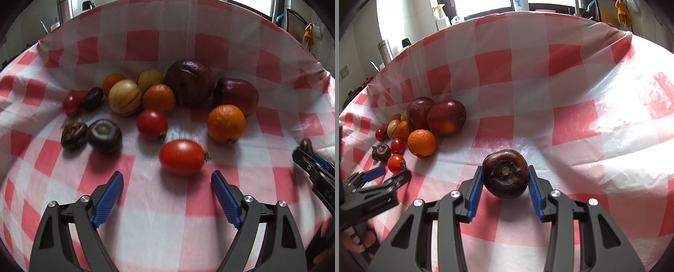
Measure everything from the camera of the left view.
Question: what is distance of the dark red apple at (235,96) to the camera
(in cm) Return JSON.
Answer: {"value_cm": 13.8}

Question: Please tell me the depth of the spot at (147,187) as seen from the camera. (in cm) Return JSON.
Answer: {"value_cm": 11.5}

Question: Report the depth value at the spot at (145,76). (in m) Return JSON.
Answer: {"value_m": 0.158}

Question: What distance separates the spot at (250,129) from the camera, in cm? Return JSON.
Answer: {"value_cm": 16.0}

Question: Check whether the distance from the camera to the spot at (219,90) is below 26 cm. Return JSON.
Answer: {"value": true}

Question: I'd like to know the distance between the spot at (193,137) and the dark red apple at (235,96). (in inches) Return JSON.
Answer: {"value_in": 3.0}

